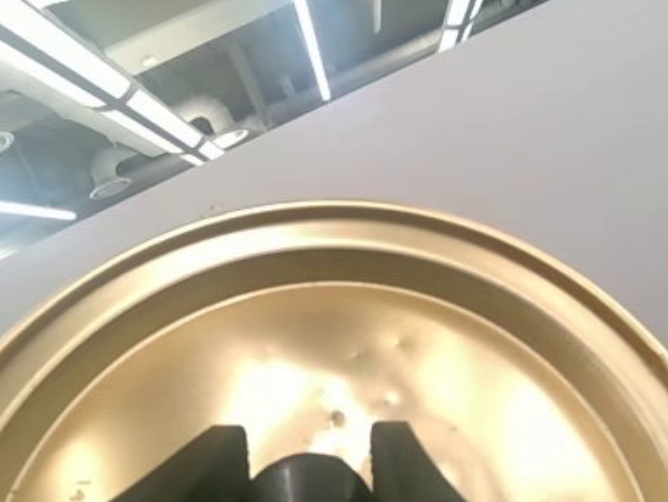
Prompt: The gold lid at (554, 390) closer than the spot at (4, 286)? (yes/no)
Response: yes

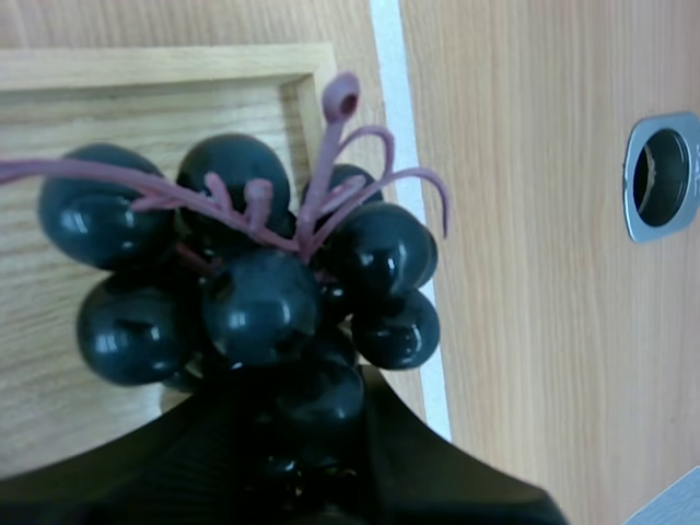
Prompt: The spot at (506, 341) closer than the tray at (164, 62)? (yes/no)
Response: no

